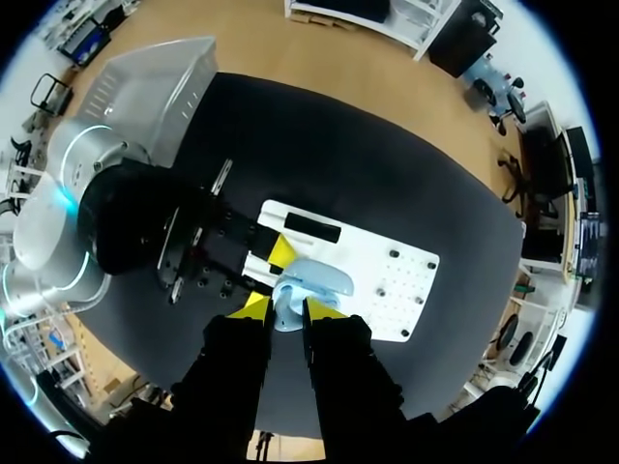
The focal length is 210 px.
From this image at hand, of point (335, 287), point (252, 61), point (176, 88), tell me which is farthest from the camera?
point (252, 61)

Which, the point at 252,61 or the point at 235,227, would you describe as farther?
the point at 252,61

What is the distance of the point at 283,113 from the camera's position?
0.280 metres

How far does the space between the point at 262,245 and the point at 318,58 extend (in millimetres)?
1468

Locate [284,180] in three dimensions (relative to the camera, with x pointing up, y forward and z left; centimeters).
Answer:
(6.3, 28.0, 1.6)

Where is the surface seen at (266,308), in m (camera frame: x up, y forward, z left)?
(-0.046, 0.107, 0.017)

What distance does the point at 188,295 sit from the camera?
0.273 m

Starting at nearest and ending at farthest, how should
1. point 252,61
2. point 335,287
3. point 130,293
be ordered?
point 335,287 → point 130,293 → point 252,61

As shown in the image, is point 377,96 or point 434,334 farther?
point 377,96

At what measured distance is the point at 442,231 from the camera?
0.938ft

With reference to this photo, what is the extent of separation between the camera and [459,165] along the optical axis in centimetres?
28.8

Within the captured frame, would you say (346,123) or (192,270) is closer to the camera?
(192,270)

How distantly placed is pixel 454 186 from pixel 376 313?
26.5cm

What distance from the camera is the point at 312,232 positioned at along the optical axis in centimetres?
25.3

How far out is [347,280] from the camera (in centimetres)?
12.6

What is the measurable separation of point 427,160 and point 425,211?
89 millimetres

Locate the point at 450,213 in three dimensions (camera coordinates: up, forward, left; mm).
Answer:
(22, 286, -270)

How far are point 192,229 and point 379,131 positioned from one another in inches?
11.74

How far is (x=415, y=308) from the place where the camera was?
279mm

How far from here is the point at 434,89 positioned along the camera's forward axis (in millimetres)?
1052

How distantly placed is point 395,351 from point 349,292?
0.907ft

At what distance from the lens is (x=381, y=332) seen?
277mm

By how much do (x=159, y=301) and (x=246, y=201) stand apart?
0.747 feet
